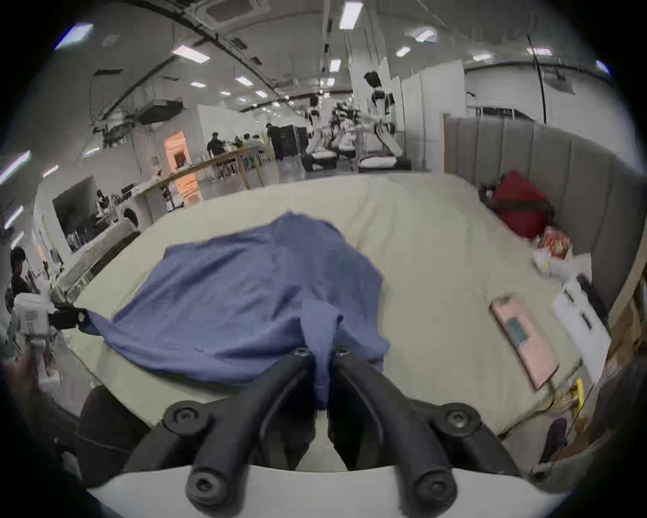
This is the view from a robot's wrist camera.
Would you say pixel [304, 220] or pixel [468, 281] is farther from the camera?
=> pixel [304, 220]
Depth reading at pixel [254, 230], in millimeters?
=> 490 mm
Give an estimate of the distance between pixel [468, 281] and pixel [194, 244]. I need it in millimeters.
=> 702 mm
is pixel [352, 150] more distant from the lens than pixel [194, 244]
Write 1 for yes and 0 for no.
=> 1
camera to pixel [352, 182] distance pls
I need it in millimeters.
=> 851 mm
